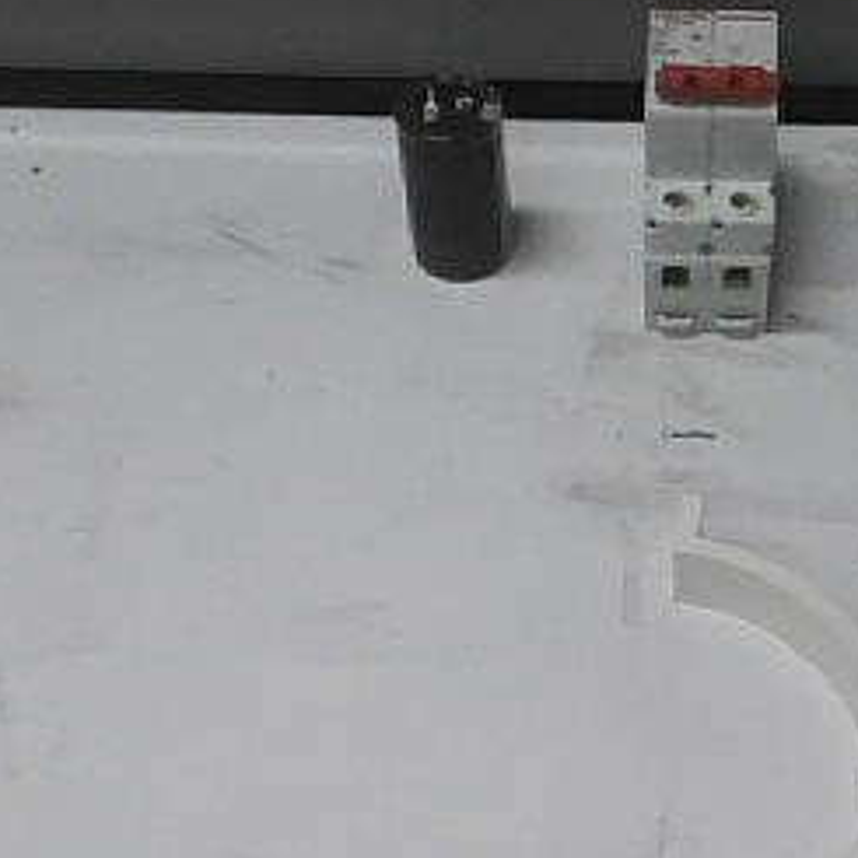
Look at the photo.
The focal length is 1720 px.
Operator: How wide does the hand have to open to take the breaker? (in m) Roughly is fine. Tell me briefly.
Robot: Approximately 0.04 m.
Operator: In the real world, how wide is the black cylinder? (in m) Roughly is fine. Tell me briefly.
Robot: 0.03 m wide.
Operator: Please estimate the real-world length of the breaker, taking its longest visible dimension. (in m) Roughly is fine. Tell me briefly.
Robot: around 0.08 m
